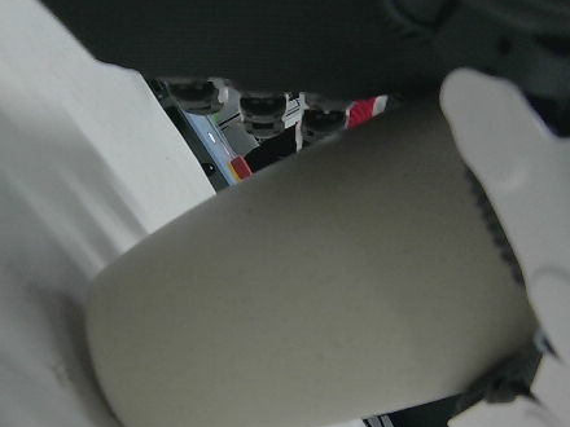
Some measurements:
Work out which of point (11,246) and point (290,75) is closer to the camera. -> point (290,75)
which is nearer, point (529,395) or point (193,377) -> point (529,395)
What is the depth value of point (363,413)? -> 129 mm
Does the camera see point (460,406) from a shorter distance than point (108,293)? -> yes
Work out how far point (363,413) is from point (290,75). -> 75 mm
